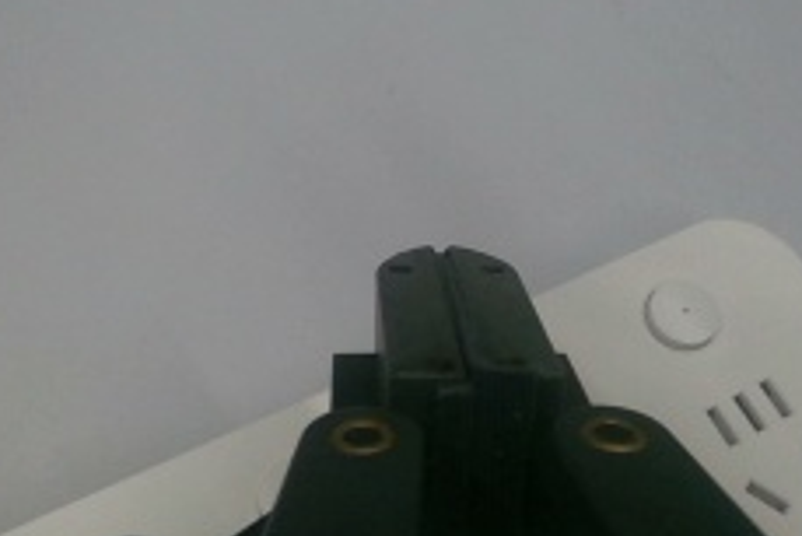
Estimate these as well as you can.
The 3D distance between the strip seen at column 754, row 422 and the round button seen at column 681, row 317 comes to 2.3cm.
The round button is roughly 1.4cm across.
